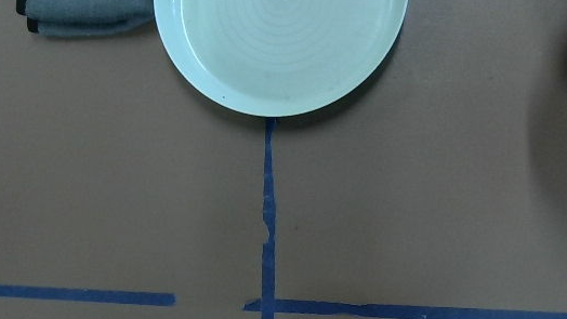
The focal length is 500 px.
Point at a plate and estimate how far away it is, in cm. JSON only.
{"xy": [279, 9], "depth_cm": 37.7}
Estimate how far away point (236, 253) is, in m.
0.378
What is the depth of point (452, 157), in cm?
35.7
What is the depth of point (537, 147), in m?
0.348
